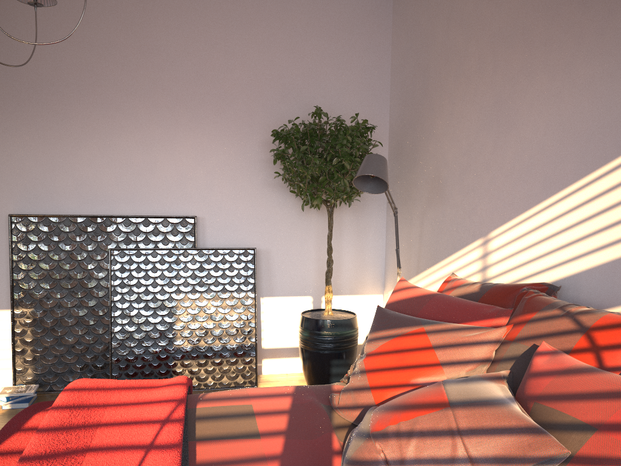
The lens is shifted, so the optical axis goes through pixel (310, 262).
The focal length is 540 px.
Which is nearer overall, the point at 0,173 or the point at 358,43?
the point at 0,173

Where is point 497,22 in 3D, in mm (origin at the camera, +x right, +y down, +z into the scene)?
(955, -1227, 2742)

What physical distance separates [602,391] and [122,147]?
11.3 ft

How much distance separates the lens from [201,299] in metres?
3.86

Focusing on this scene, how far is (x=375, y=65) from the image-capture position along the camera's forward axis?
4169mm

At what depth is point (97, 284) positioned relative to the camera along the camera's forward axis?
12.4ft

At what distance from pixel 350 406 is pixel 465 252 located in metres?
1.41

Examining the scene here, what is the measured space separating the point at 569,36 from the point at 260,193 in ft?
7.85

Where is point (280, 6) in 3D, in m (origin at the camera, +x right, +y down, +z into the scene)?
(-0.22, -1.89, 3.96)

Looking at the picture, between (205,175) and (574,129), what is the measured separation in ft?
8.44

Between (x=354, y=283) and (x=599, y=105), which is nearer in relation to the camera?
(x=599, y=105)

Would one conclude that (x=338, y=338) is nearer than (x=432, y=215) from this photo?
No

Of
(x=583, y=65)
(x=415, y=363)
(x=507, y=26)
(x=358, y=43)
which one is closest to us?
(x=415, y=363)

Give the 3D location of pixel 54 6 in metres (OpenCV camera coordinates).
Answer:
(-1.73, -1.73, 3.64)

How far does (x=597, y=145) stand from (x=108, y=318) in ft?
10.5

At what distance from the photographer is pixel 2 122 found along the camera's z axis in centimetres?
365

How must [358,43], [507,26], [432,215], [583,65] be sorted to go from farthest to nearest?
[358,43], [432,215], [507,26], [583,65]

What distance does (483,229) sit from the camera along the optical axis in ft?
9.48

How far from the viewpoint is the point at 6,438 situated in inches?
72.9

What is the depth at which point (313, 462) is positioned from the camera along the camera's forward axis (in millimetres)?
1722

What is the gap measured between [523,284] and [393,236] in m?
1.94

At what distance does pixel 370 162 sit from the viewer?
9.23 ft

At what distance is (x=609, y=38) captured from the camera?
79.3 inches
